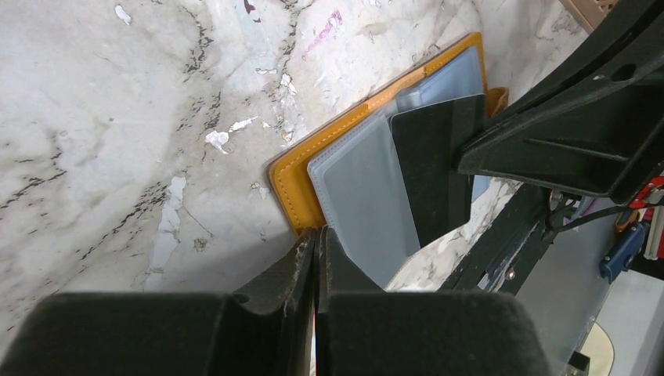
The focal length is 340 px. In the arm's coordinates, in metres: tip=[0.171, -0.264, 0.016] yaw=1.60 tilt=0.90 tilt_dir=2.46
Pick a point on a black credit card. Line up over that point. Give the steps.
Black credit card: at (434, 165)
Going straight down, the gripper lands at: (310, 230)
Error right in the picture ≈ 0.075 m
Error up in the picture ≈ 0.024 m
Picture right, in the arm's axes = (cos(yaw), sin(yaw)) = (cos(1.60), sin(1.60)) = (-0.029, 1.000)
Picture up, in the arm's axes = (-sin(yaw), cos(yaw)) = (-1.000, -0.029)
Move = error right · picture right + error up · picture up = 0.075 · (-0.029, 1.000) + 0.024 · (-1.000, -0.029) = (-0.026, 0.074) m
Goal = tip + move = (0.171, -0.264) + (-0.026, 0.074) = (0.145, -0.190) m
Distance to move = √((-0.026)² + 0.074²) = 0.078 m
Already lined up (within 0.02 m)? 0.078 ≥ 0.02, so no
